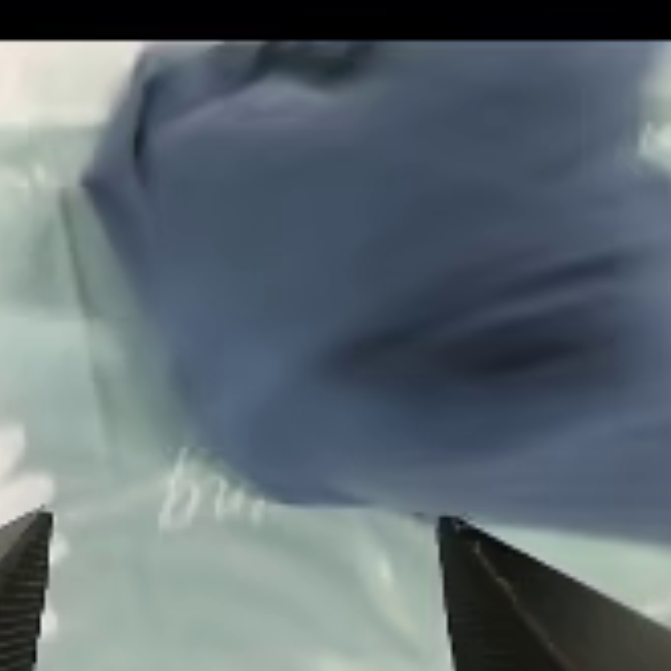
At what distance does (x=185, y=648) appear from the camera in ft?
1.076

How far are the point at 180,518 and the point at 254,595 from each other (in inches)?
1.60

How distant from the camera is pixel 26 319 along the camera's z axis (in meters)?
0.314

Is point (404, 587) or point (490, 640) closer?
point (490, 640)

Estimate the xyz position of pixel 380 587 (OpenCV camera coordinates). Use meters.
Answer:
(0.018, 0.098, 0.377)

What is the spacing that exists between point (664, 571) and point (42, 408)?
0.311 m

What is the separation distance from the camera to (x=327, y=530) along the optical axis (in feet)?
1.205

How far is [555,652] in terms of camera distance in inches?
3.40

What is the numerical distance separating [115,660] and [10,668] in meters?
0.226

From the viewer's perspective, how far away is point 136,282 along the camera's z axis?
33.8 centimetres

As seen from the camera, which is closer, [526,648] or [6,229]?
[526,648]

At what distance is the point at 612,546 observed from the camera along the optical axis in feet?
1.486

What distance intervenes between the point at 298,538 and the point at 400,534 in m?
0.047

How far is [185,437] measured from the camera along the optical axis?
1.115 ft

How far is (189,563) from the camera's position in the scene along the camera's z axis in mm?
334

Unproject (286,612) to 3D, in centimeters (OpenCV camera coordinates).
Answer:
(-1.8, 10.1, 35.3)

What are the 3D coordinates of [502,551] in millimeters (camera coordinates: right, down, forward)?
(19, 25, 111)

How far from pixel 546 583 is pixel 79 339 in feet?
0.810

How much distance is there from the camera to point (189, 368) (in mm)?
342

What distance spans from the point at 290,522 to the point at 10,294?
0.130 meters

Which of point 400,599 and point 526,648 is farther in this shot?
point 400,599
